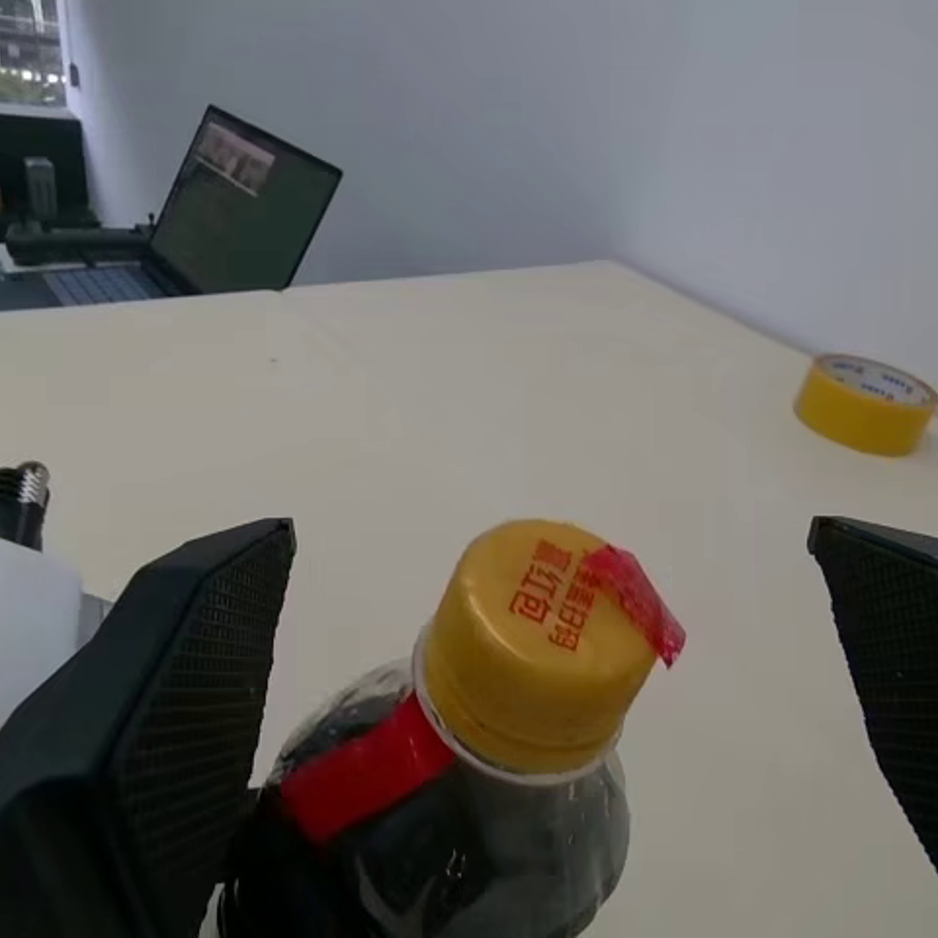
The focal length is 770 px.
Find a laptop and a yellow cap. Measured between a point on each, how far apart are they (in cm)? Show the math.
Laptop: at (247, 200), depth ≈ 85.4 cm
Yellow cap: at (538, 663), depth ≈ 7.7 cm
Offset across the image ≈ 41.5 cm
Depth offset = 85.4 − 7.7 = 77.7 cm
Distance = √(offset across the image² + depth offset²) = √(41.5² + 77.7²) = 88.1 cm
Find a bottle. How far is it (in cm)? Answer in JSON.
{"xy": [452, 786], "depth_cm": 8.7}
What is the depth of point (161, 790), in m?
0.064
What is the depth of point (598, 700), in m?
0.080
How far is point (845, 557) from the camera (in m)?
0.096
